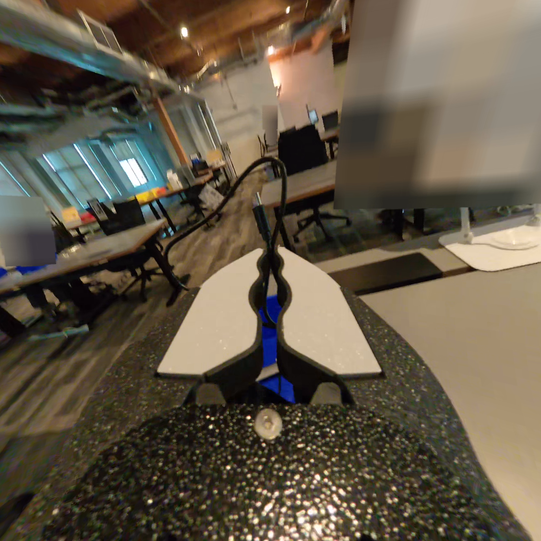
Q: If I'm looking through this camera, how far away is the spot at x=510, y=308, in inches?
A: ~14.9 in
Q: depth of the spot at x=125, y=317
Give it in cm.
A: ~241.9 cm
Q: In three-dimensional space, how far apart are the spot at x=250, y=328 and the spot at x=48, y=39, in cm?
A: ~410.8 cm
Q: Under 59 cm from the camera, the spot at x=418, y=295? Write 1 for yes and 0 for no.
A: 1
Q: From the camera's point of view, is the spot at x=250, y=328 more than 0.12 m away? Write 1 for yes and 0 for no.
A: 0
